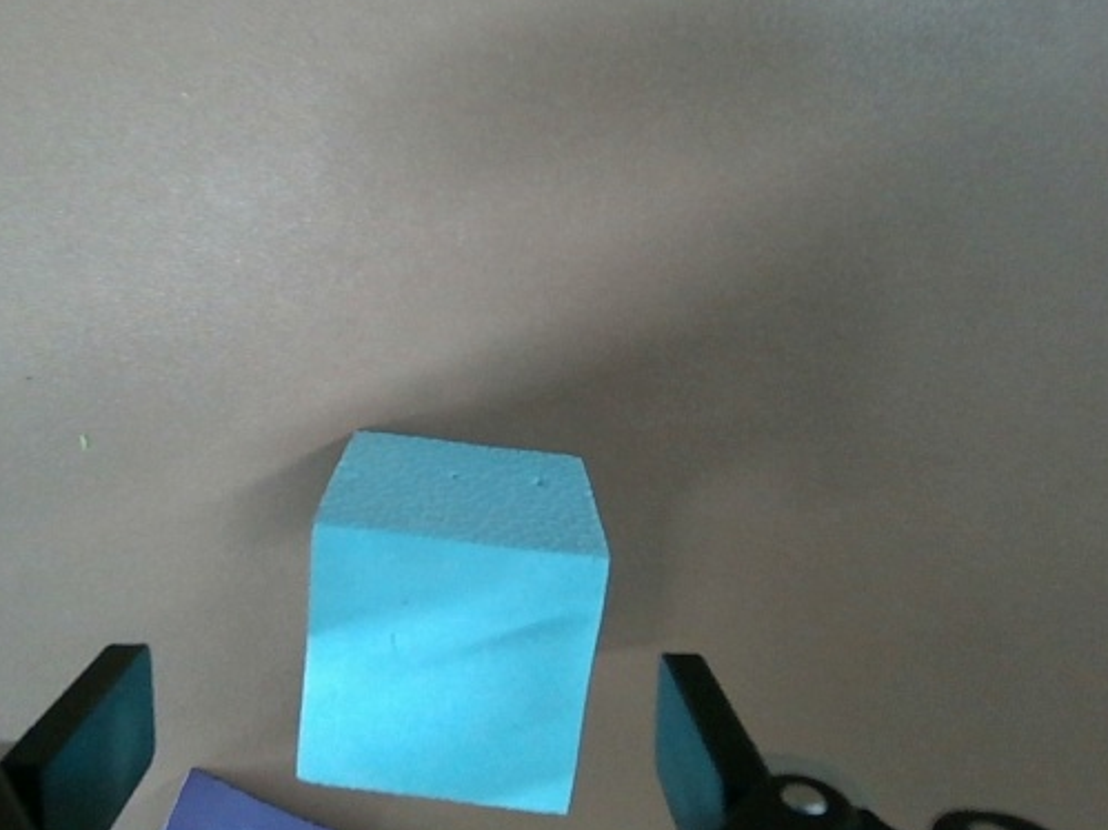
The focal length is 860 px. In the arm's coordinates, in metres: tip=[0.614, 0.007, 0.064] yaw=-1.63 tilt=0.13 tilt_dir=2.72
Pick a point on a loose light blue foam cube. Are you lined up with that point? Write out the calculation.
Loose light blue foam cube: pixel (454, 629)
Spot straight below the gripper: (412, 660)
Error right in the image ≈ 0.009 m
Error up in the image ≈ 0.008 m
Image right, in the arm's axes = (cos(yaw), sin(yaw)) = (cos(-1.63), sin(-1.63)) = (-0.059, -0.998)
Image up, in the arm's axes = (-sin(yaw), cos(yaw)) = (0.998, -0.059)
Move = error right · image right + error up · image up = 0.009 · (-0.059, -0.998) + 0.008 · (0.998, -0.059) = (0.007, -0.009) m
Target = tip + move = (0.614, 0.007) + (0.007, -0.009) = (0.621, -0.002) m
Length of the move = √(0.007² + (-0.009)²) = 0.011 m
Lined up (within 0.02 m)? 0.011 < 0.02, so yes
